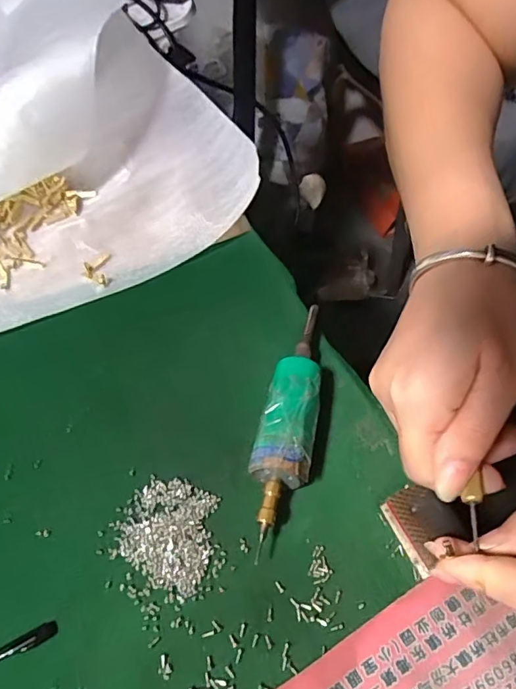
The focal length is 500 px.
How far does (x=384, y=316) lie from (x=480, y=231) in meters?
1.13

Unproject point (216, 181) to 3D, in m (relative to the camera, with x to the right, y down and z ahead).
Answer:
(-0.024, -0.098, 0.353)

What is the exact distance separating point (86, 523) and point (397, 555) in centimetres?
15.1

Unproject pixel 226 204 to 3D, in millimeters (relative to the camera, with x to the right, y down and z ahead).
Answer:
(-18, -82, 342)

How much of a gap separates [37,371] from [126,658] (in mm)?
159

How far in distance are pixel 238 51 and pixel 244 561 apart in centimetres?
111.7

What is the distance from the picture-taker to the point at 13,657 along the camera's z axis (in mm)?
194

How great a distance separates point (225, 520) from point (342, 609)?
6.9cm

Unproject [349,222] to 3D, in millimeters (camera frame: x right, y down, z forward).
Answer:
(258, -304, 1428)

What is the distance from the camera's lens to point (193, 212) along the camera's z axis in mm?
349

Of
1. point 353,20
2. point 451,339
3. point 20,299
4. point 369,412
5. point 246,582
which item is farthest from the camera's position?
point 353,20

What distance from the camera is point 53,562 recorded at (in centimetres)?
22.2

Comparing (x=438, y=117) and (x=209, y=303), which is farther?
(x=209, y=303)

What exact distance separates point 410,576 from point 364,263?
118.7 cm

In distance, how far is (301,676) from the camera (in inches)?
7.31

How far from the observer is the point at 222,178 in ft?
1.16

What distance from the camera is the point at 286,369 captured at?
0.26 metres

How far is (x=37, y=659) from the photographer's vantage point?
195mm

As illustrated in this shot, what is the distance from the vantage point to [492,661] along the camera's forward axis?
18.8 centimetres

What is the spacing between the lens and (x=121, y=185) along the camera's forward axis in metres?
0.37

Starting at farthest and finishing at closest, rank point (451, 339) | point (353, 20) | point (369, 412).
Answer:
point (353, 20)
point (369, 412)
point (451, 339)

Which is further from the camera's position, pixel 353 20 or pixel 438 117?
pixel 353 20
